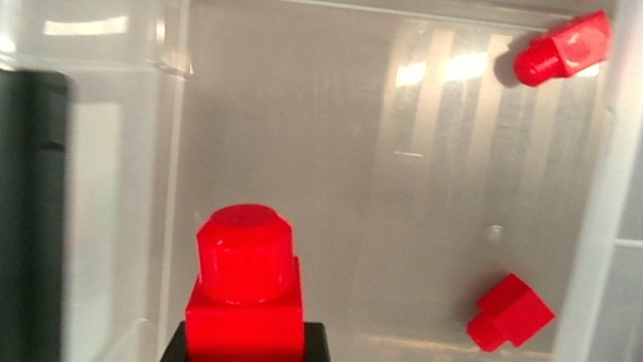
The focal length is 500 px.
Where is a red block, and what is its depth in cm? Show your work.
Position in the image: (244, 312)
Opposite edges: (185, 314), (303, 314)
Span in pixels = 303 − 185 = 118 px
Physical span ≈ 3.2 cm
Depth = focal length × physical span ÷ span in pixels = 500 × 3.2 ÷ 118 = 13.6 cm
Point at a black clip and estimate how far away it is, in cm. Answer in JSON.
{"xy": [19, 229], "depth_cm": 19.5}
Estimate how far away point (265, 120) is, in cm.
36.1
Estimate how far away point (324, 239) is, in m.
0.378
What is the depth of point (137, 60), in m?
0.314
